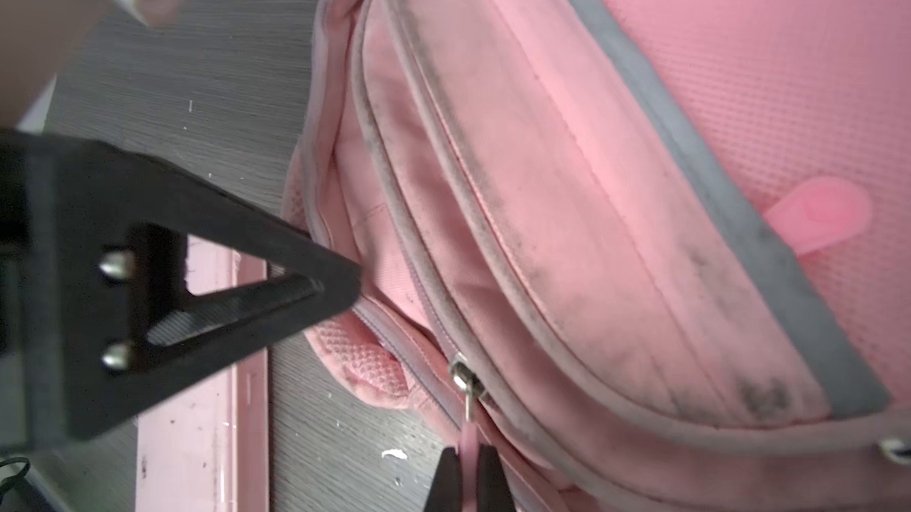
Q1. How far in the gripper's pointing direction does the flat pink pencil case at column 196, row 436 lie beyond the fingertips?
A1. 81 millimetres

Q2. What side-to-side motion aligns the claw with the flat pink pencil case at column 196, row 436?
A2. Left: 163 millimetres

